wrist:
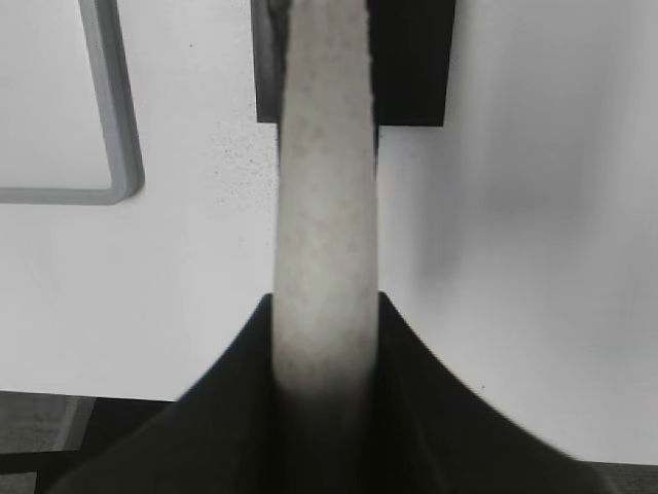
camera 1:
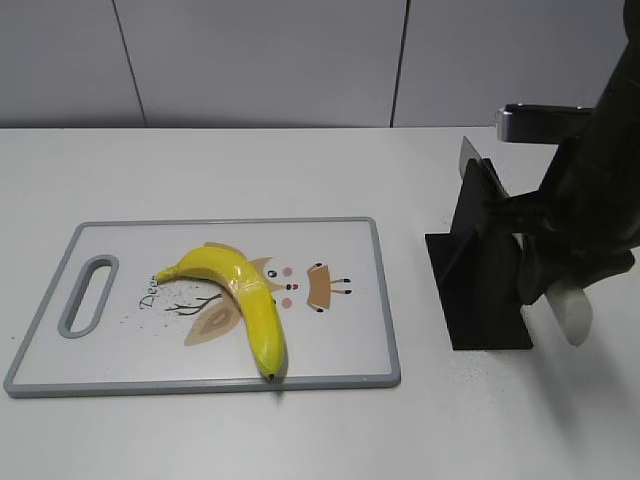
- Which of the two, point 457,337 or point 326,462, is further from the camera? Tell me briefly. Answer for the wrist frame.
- Point 457,337.
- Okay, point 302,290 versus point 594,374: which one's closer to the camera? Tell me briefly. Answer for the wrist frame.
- I'd say point 302,290.
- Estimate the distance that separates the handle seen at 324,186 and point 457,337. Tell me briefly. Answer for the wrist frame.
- Looks like 198 millimetres.
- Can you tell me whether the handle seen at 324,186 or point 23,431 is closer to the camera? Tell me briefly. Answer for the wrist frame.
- The handle seen at 324,186 is nearer the lens.
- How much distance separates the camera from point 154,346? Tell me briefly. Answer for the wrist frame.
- 276 millimetres or so.
